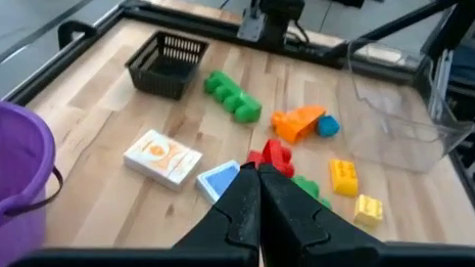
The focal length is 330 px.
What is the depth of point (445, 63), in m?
0.701
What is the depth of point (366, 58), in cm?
74.9
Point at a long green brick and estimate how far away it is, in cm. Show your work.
Pixel: (240, 104)
Edges: (224, 107), (241, 89)
Apparent size = √((241 - 224)² + (107 - 89)²) = 25 px
Actual size ≈ 4.5 cm
Distance = focal length × actual size / apparent size = 330 × 4.5 / 25 = 59.4 cm
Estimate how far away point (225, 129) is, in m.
0.555
